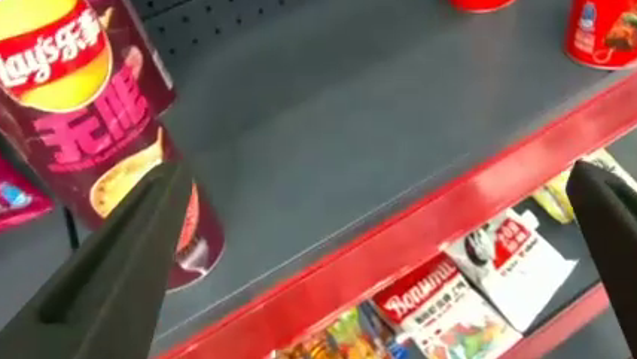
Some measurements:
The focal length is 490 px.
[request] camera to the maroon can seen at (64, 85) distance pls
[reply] 19.7cm.
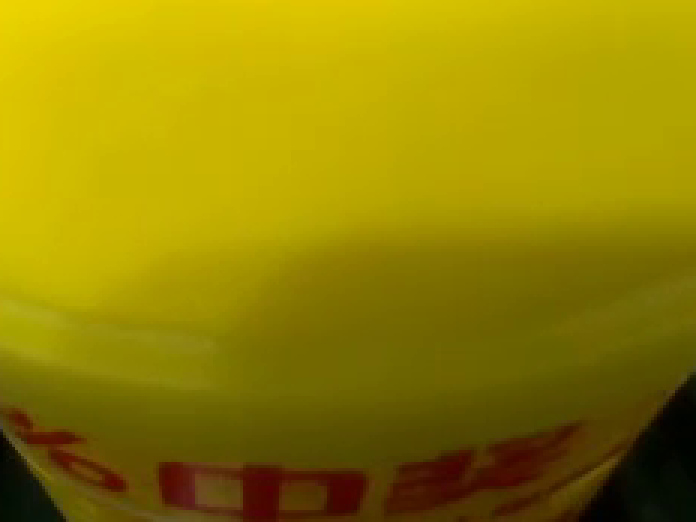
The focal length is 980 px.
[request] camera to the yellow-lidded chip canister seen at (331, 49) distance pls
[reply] 5.0cm.
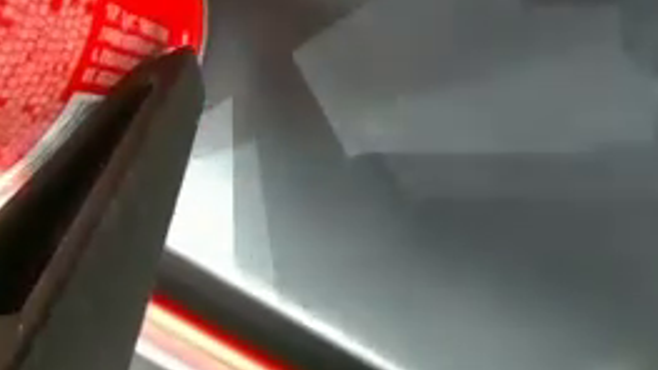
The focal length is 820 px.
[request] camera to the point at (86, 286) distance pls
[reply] 9.1cm.
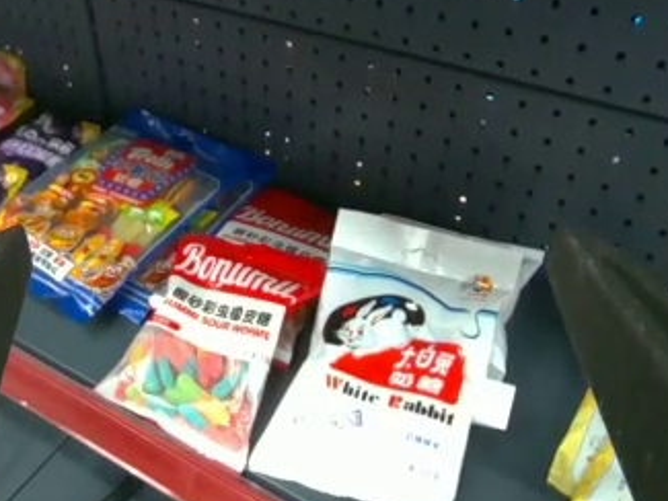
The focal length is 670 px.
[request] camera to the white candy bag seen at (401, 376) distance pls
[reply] 47.3cm.
